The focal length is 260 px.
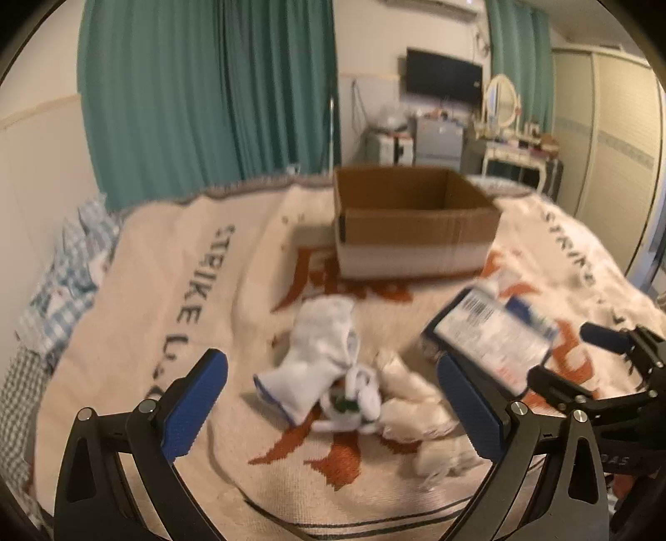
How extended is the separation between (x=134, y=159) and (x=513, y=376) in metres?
1.297

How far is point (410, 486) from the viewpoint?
14.9 centimetres

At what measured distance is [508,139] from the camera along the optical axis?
1521 millimetres

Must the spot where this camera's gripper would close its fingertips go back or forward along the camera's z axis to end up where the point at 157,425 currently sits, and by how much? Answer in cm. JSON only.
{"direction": "back", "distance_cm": 7.4}

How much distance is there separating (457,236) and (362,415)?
0.231m

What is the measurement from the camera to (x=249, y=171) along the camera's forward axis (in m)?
2.068

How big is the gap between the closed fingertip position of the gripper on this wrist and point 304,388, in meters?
0.102

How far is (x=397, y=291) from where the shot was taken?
1.074 ft

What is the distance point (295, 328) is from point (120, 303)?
0.926 feet

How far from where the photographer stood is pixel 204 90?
122.2 centimetres

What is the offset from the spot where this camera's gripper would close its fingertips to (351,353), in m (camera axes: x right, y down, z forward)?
(0.020, 0.035, 0.104)

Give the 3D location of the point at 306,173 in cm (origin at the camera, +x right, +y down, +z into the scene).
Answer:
(-21.4, -94.1, 213.7)

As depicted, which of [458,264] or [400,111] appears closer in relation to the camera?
[458,264]

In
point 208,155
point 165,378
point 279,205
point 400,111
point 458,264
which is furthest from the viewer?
point 400,111

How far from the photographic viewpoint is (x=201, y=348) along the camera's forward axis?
0.284 metres

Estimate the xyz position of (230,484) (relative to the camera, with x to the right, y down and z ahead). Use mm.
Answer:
(-85, 175, 153)

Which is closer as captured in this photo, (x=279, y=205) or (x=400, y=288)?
(x=400, y=288)

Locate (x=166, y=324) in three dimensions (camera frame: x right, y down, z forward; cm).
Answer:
(-24.1, 6.7, 31.6)

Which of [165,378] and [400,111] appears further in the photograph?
[400,111]

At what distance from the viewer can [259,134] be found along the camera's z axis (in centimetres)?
189.8

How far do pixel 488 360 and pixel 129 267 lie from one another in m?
0.499

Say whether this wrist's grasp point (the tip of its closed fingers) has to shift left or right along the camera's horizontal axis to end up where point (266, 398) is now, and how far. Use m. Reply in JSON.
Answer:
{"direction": "left", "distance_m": 0.059}

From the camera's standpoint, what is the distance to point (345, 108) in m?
1.773

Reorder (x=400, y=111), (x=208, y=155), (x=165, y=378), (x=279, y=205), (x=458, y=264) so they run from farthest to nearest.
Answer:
(x=400, y=111), (x=208, y=155), (x=279, y=205), (x=458, y=264), (x=165, y=378)

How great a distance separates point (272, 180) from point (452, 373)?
633mm

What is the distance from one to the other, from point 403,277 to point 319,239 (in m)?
0.168

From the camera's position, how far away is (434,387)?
0.214 meters
